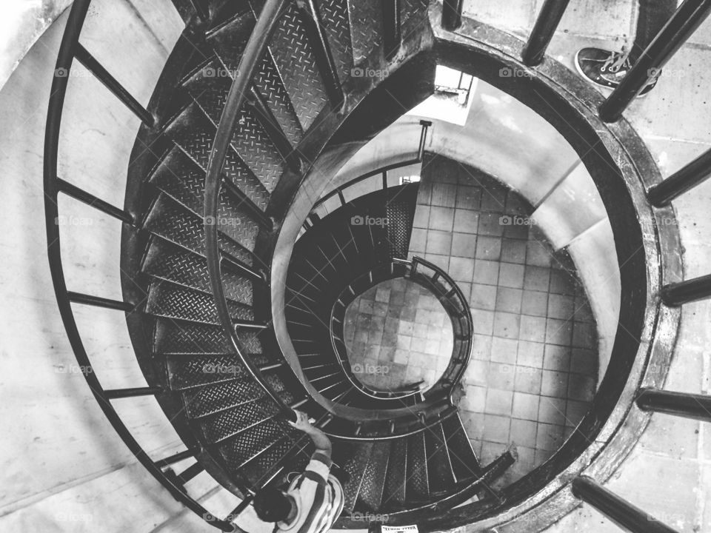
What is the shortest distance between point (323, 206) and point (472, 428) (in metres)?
3.51

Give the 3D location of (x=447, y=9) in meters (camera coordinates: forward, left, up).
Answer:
(2.91, -0.60, 1.66)

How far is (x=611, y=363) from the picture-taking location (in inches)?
140

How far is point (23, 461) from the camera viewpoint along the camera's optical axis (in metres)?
2.67

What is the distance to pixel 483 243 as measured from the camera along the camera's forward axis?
6051 millimetres

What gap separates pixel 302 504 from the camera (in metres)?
2.82

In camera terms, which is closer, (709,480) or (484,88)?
(709,480)

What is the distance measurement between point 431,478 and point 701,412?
3190mm

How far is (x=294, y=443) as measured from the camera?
4234 millimetres

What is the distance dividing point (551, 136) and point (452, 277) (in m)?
2.18

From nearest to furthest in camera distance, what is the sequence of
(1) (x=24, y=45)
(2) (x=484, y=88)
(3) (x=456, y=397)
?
(1) (x=24, y=45)
(2) (x=484, y=88)
(3) (x=456, y=397)

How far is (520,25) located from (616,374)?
2.56m

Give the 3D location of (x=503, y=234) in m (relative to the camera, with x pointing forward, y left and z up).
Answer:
(6.05, -2.00, 0.43)

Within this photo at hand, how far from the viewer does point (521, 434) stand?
5629 mm

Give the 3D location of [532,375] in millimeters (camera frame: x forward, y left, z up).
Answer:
(5715, -2254, -1388)

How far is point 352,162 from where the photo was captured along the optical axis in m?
5.73

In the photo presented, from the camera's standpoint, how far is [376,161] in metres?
6.07

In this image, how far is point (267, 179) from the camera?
3.30 meters

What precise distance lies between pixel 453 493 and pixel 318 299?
2.70 metres

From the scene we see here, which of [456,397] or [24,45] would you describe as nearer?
[24,45]

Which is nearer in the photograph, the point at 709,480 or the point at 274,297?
the point at 709,480

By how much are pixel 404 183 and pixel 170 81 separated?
3.57 m

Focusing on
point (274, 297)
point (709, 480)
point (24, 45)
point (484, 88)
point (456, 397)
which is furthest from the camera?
point (456, 397)
